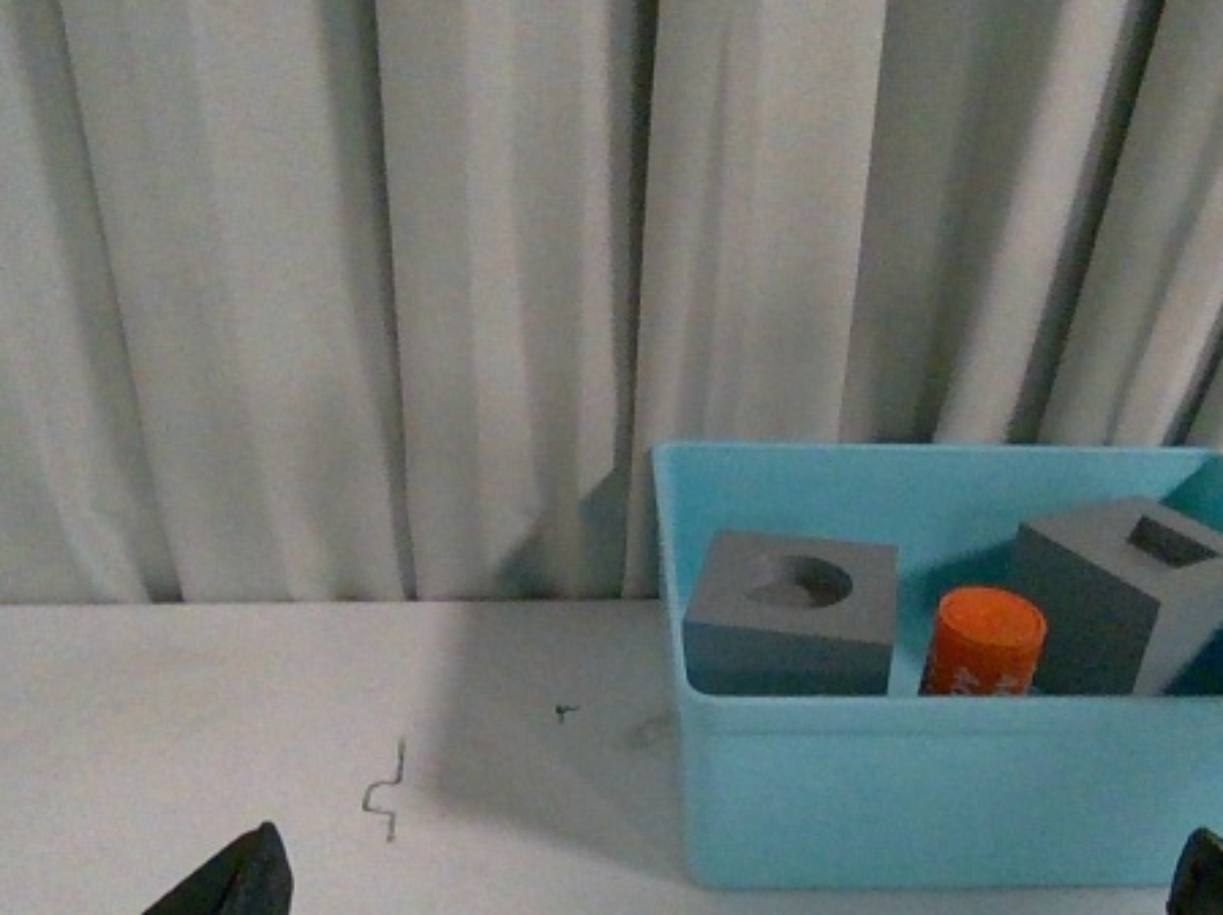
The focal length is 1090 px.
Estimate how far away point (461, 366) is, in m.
0.545
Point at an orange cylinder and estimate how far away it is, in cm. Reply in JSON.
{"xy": [987, 635], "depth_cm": 45.8}
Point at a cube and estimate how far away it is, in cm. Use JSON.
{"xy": [788, 616], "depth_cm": 45.5}
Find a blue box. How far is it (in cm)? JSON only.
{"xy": [818, 815], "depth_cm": 41.6}
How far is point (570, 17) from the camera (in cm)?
46.5
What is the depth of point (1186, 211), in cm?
52.4
